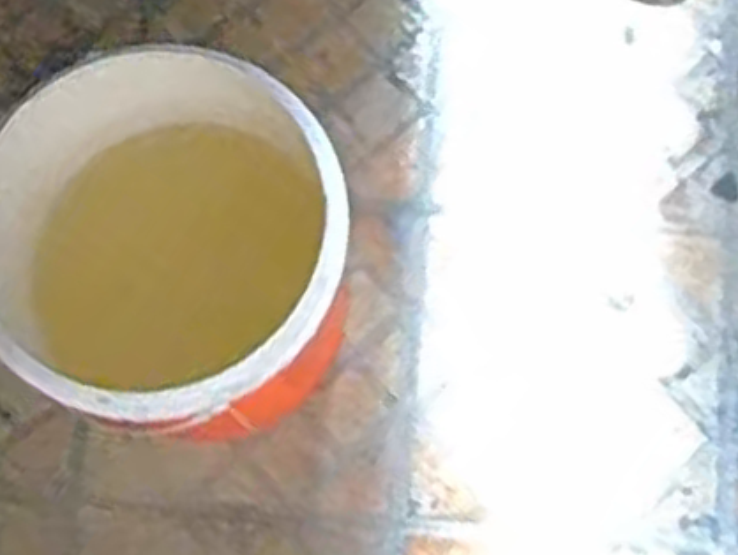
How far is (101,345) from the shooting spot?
0.74 m

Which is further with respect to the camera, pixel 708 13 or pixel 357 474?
pixel 708 13

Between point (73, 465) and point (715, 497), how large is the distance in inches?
15.77

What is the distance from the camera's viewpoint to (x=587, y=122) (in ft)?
2.61

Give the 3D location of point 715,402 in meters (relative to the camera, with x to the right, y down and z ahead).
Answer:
(0.221, 0.079, 0.740)

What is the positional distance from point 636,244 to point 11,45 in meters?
0.44

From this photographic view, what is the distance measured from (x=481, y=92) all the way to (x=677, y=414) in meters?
0.25

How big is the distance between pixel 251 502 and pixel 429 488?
110mm

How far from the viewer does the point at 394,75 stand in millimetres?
801

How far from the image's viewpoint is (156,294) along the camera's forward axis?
748 mm

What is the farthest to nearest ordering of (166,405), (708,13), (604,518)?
(708,13)
(604,518)
(166,405)

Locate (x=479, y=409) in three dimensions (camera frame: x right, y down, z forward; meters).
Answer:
(0.071, 0.084, 0.748)

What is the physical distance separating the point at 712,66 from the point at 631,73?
5.7 centimetres

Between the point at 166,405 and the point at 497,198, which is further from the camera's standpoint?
the point at 497,198

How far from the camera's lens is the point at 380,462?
737mm

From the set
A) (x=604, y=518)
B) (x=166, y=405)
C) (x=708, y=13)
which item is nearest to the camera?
(x=166, y=405)

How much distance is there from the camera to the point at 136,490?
734 mm

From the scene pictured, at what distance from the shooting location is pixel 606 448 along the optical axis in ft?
2.42

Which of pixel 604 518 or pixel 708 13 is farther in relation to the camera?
pixel 708 13

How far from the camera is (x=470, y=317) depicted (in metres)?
0.76

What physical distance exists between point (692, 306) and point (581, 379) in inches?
3.47

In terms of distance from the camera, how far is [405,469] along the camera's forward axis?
737 millimetres

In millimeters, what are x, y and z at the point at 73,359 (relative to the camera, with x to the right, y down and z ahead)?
(-181, 50, 725)
